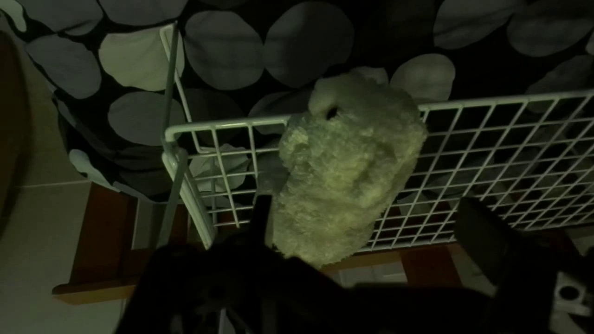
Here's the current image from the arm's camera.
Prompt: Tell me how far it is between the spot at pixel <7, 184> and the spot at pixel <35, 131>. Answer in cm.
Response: 24.5 cm

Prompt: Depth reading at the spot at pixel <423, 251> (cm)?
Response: 61.4 cm

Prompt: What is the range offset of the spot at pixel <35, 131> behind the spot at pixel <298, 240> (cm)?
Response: 119.8 cm

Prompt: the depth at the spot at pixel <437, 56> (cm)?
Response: 42.6 cm

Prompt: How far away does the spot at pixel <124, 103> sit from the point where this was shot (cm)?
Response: 42.0 cm

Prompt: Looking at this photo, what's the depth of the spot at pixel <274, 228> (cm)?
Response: 26.3 cm

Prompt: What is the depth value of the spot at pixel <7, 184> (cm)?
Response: 134.9 cm

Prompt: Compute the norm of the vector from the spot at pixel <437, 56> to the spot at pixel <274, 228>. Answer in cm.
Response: 31.3 cm

